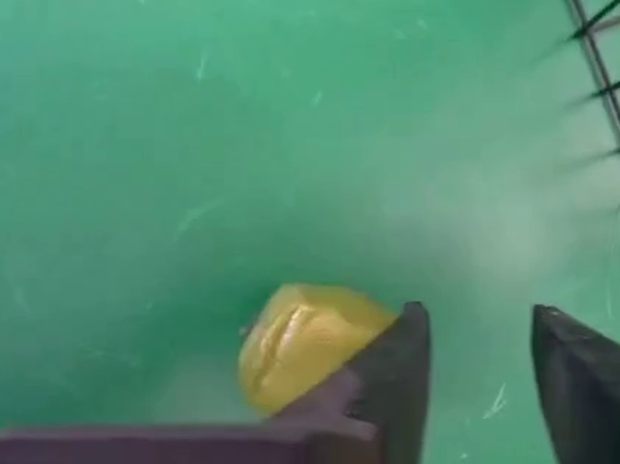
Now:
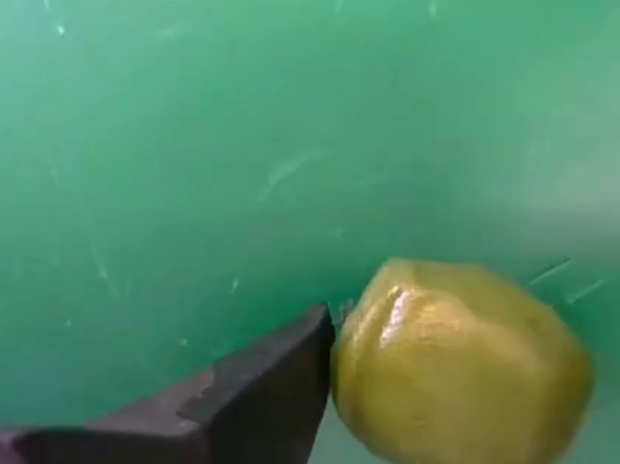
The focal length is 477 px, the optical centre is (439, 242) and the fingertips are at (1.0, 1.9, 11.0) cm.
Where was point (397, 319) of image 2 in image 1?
[294, 328]
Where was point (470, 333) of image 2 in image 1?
[345, 334]
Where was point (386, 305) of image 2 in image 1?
[286, 318]
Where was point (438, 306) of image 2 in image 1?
[323, 317]
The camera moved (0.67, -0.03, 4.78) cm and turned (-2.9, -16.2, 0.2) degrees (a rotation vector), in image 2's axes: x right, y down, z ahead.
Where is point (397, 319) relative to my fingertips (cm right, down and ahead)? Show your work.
Same point in image 1: (294, 328)
Lens distortion: small
Corrected for the turn = (294, 328) rotated by (2.9, 16.2, -0.2) degrees = (434, 300)
Parallax in x = 434 - 397 = 37 px
Pixels from centre = 434 - 439 = -5 px
Depth = (focal length × move right - pixels from centre × move ahead) / parallax = (477 × 0.67 - (-5) × 4.78) / 37 = (319.59 - (-23.9)) / 37 = 343.49 / 37 = 9.3 cm
Right of the camera = (x - centre x) × depth / focal length = (397 - 439) × 9.3 / 477 = -0.8 cm
Down from the camera = (y - centre y) × depth / focal length = (319 - 242) × 9.3 / 477 = 1.5 cm
From the fingertips = (right, down, depth) - fingertips = (-0.8, 1.5, 9.3) - (1.0, 1.9, 11.0) = (-1.8, -0.4, -1.7) cm
Between the fingers? yes
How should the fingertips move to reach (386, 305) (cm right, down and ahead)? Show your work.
Same point in image 1: (286, 318)
Lens distortion: small
Corrected for the turn = (286, 318) rotated by (2.9, 16.2, -0.2) degrees = (427, 291)
Parallax in x = 427 - 386 = 41 px
Pixels from centre = 427 - 439 = -12 px
Depth = (focal length × move right - pixels from centre × move ahead) / parallax = (477 × 0.67 - (-12) × 4.78) / 41 = (319.59 - (-57.36)) / 41 = 376.95 / 41 = 9.2 cm
Right of the camera = (x - centre x) × depth / focal length = (386 - 439) × 9.2 / 477 = -1.0 cm
Down from the camera = (y - centre y) × depth / focal length = (305 - 242) × 9.2 / 477 = 1.2 cm
From the fingertips = (right, down, depth) - fingertips = (-1.0, 1.2, 9.2) - (1.0, 1.9, 11.0) = (-2.0, -0.7, -1.8) cm
Between the fingers? maybe
